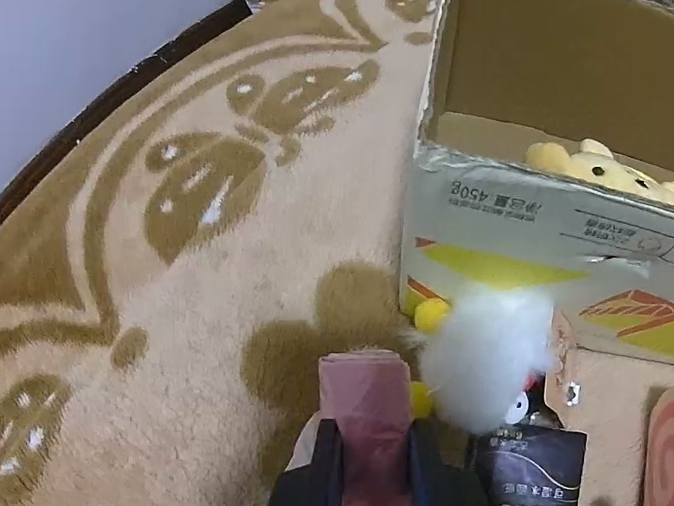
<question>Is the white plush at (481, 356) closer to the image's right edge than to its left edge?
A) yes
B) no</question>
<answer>A) yes</answer>
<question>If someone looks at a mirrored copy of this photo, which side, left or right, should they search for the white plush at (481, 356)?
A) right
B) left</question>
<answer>B) left</answer>
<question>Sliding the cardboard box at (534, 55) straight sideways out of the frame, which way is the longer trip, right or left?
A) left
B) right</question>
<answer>A) left</answer>
